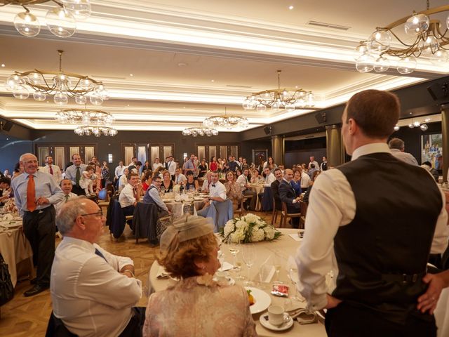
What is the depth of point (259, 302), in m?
1.637
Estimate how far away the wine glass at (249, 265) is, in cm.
189.9
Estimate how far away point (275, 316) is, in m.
1.402
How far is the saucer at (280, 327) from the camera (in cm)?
141.1
